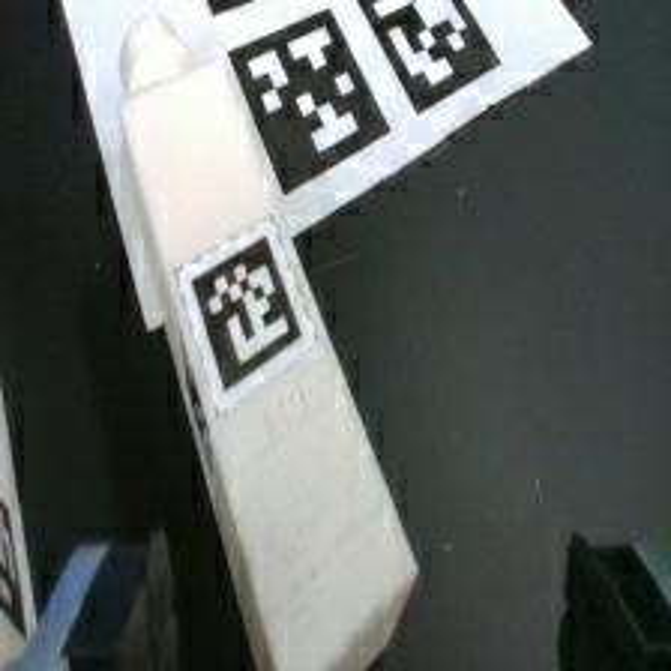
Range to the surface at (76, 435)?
12.9 centimetres
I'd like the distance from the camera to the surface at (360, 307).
15.6 centimetres
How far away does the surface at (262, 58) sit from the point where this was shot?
19.2 centimetres
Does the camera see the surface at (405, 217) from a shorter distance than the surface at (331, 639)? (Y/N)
N
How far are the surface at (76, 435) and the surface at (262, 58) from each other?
10.8 centimetres
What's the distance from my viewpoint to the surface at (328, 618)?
9.1 centimetres
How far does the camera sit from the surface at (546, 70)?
21.4 centimetres
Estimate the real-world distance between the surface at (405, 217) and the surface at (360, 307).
3.0 centimetres
